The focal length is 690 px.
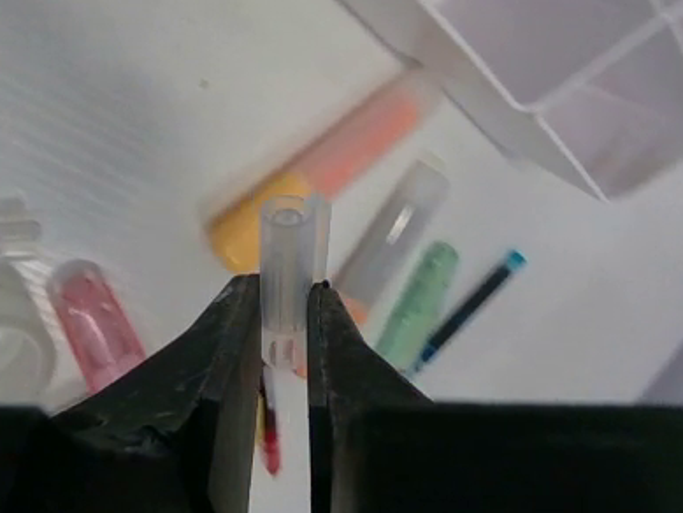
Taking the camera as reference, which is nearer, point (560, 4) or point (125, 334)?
point (560, 4)

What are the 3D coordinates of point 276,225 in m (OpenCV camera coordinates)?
(-0.013, -0.006, 0.135)

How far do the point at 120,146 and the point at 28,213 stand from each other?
38 mm

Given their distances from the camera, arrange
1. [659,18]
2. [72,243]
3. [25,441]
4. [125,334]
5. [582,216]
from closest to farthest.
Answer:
[25,441]
[659,18]
[72,243]
[125,334]
[582,216]

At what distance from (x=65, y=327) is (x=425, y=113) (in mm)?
168

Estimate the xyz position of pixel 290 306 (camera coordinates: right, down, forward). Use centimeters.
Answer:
(-1.1, 1.0, 14.3)

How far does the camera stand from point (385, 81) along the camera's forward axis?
288 millimetres

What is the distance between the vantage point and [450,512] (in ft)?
0.103

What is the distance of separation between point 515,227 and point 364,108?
15.6cm

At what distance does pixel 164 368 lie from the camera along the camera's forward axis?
0.094 meters

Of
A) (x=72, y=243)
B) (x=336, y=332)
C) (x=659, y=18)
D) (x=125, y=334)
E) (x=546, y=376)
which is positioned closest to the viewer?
(x=336, y=332)

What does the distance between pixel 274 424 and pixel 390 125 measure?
165 millimetres

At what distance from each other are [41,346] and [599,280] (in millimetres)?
392

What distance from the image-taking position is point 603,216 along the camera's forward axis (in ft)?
1.496

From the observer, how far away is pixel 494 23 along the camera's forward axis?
0.255 m

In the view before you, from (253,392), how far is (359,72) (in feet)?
0.587

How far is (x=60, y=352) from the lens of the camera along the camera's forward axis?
0.260 m

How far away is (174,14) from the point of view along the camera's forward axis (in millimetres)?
220

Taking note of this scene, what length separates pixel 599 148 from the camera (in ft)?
1.040

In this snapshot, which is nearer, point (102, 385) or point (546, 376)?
point (102, 385)

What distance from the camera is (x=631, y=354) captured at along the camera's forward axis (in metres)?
0.608

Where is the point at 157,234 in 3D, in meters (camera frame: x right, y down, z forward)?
(-0.070, -0.009, 0.260)

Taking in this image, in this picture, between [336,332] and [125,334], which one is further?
[125,334]
